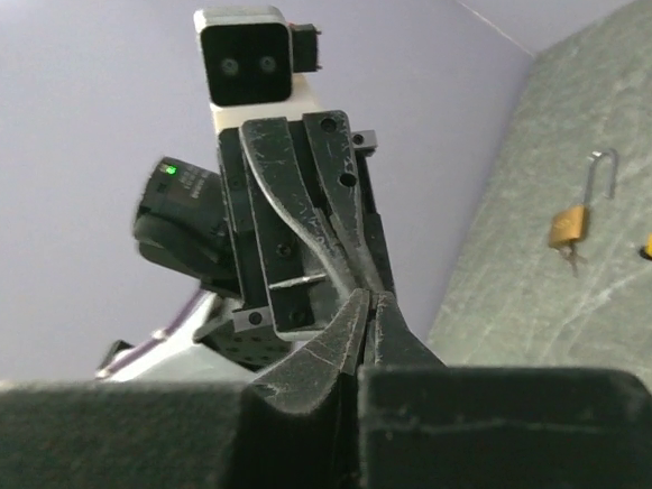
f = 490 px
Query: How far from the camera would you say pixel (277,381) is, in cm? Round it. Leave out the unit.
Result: 8
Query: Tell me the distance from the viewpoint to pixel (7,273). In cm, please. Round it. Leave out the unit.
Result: 80
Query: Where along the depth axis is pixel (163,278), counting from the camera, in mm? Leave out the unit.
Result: 835
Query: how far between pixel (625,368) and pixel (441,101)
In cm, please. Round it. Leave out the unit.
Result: 61
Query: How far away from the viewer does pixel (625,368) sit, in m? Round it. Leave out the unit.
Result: 0.44
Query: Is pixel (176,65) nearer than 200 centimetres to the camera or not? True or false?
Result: true
